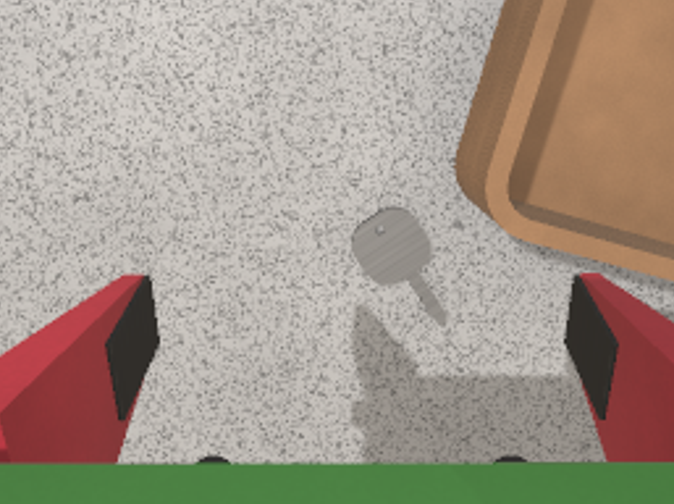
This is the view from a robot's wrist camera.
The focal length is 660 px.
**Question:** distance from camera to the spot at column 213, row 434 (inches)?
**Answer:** 11.1 in

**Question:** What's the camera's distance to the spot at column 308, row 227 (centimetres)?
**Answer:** 25.8 cm

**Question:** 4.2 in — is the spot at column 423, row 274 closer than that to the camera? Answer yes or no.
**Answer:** No

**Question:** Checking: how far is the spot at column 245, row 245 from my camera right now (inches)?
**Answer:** 10.2 in

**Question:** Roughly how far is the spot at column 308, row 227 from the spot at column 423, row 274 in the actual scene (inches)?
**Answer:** 2.0 in

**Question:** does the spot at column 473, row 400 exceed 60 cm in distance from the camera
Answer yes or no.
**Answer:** No

